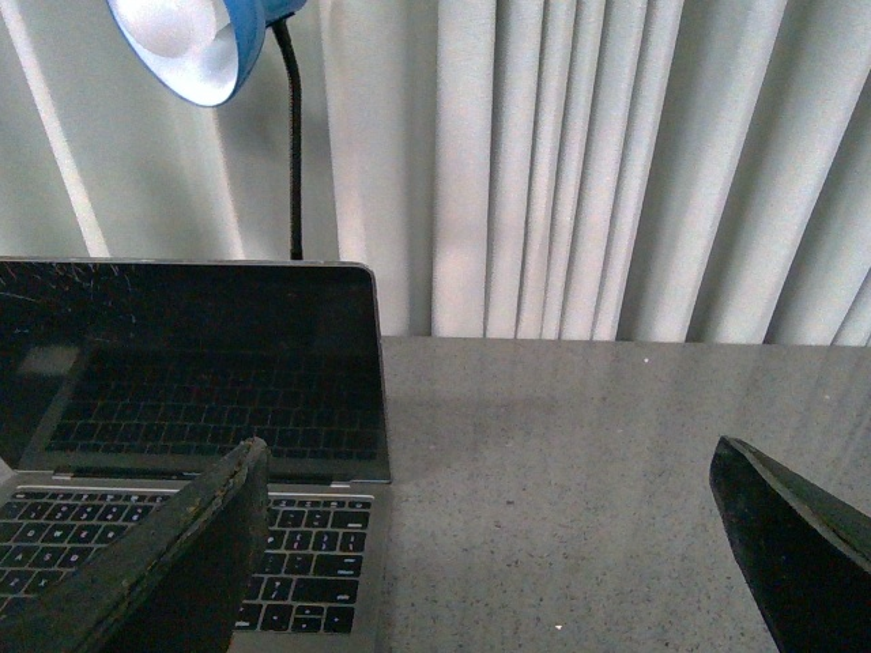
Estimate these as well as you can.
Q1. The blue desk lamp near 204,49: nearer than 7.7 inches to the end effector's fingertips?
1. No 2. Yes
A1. 1. No

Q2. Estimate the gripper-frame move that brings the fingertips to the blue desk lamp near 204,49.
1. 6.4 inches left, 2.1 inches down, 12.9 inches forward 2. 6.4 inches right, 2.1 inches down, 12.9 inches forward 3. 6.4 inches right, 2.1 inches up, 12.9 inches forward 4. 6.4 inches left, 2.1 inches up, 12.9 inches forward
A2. 4. 6.4 inches left, 2.1 inches up, 12.9 inches forward

